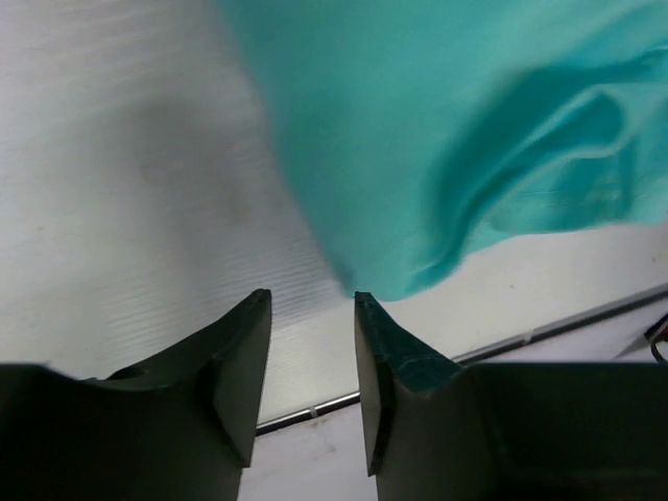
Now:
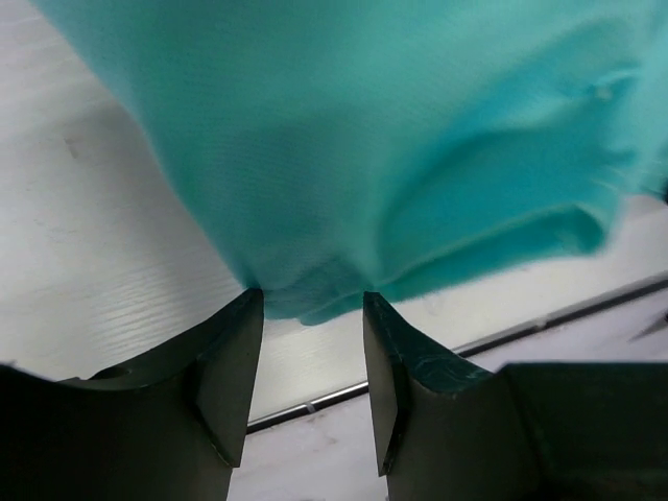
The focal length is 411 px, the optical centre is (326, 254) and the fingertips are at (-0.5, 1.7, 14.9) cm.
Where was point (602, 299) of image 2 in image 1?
[586, 315]
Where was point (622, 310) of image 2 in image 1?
[603, 327]
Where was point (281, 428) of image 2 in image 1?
[286, 432]
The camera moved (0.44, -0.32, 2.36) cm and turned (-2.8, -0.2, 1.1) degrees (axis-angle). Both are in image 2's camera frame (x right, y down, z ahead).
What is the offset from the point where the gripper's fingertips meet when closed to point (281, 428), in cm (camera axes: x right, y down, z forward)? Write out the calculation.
In image 1: (286, 432)
Lens distortion: small
Without the rotation = (286, 432) rotated by (2.8, 0.2, -1.1) degrees = (291, 409)
Disparity in y = 409 - 428 = -19 px
Pixels from centre = 409 - 254 = 155 px
Depth = (focal length · move down - pixels from centre · move ahead) / disparity = (411 · (-0.32) - 155 · 2.36) / (-19) = (-131.52 - 365.8) / (-19) = -497.32 / (-19) = 26.2 cm
Right of the camera = (x - centre x) · depth / focal length = (281 - 326) · 26.2 / 411 = -2.9 cm
Down from the camera = (y - centre y) · depth / focal length = (428 - 254) · 26.2 / 411 = 11.1 cm
From the fingertips = (right, down, depth) - fingertips = (-2.9, 11.1, 26.2) - (-0.5, 1.7, 14.9) = (-2.4, 9.4, 11.3) cm
Between the fingers? no
